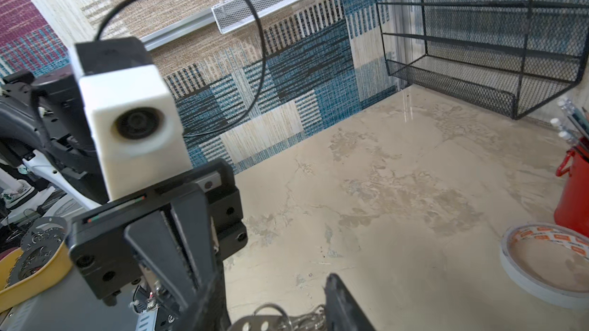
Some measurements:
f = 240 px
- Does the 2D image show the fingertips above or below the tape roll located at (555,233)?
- below
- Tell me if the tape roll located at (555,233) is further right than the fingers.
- yes
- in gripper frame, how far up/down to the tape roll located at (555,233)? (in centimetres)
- down by 14cm
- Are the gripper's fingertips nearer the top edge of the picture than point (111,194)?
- no
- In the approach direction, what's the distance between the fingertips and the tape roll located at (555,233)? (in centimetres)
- 16cm
